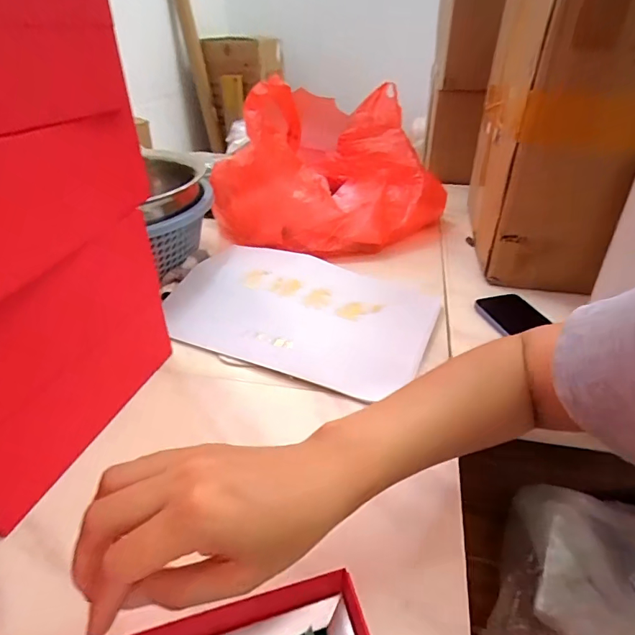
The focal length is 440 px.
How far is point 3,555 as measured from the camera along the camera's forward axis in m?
0.338

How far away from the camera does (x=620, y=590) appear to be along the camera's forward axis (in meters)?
0.877

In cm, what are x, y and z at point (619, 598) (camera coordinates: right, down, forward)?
(59.0, 54.9, 86.9)

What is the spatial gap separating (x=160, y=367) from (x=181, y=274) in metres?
0.163

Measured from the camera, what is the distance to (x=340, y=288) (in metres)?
0.618

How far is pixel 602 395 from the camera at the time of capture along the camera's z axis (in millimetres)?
255

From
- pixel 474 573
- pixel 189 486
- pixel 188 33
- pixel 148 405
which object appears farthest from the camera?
pixel 188 33

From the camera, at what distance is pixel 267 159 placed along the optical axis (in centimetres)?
69.5

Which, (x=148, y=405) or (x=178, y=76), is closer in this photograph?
(x=148, y=405)

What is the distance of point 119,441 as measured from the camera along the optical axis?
44.8 cm

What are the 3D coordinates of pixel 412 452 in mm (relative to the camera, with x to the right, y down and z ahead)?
(59, 84, 277)

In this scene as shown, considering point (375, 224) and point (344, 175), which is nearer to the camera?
point (375, 224)

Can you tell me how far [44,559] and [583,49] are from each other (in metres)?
0.704

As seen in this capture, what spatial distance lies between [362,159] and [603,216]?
1.434 feet

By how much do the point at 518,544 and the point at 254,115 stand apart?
113.1 centimetres

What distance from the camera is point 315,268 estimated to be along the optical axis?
638 millimetres

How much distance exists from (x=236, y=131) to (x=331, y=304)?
1157 mm

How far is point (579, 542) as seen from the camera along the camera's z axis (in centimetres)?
97.6

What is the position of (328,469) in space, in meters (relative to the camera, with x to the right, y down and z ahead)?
(0.006, 0.080, 0.234)

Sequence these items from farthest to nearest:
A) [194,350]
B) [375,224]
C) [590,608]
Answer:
[590,608]
[375,224]
[194,350]

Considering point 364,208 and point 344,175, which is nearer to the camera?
point 364,208

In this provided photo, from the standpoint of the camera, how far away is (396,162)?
32.57 inches

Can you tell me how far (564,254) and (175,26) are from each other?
243.8 cm
